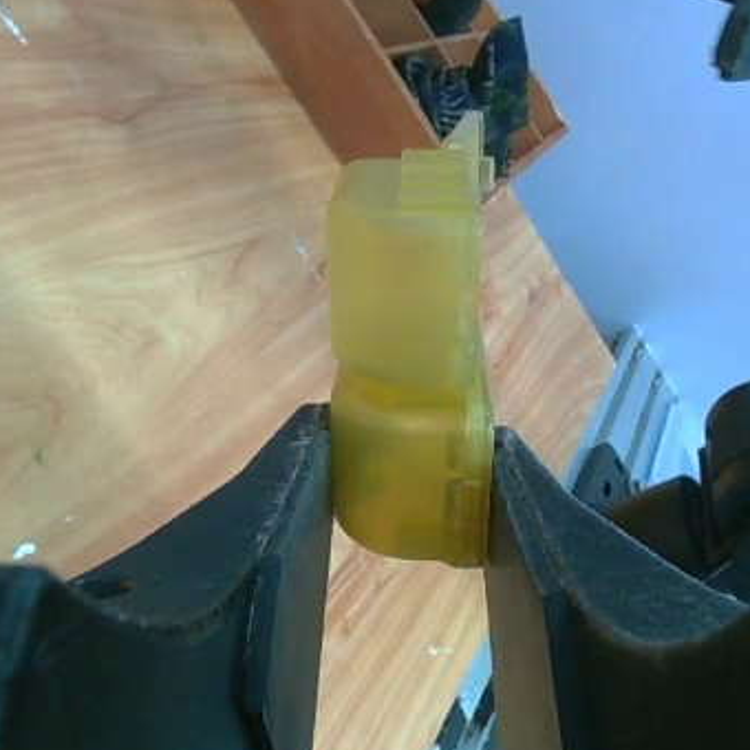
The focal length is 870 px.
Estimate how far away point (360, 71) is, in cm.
42.0
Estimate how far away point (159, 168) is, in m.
0.322
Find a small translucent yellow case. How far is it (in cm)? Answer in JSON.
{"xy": [413, 418], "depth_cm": 12.0}
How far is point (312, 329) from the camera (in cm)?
35.5
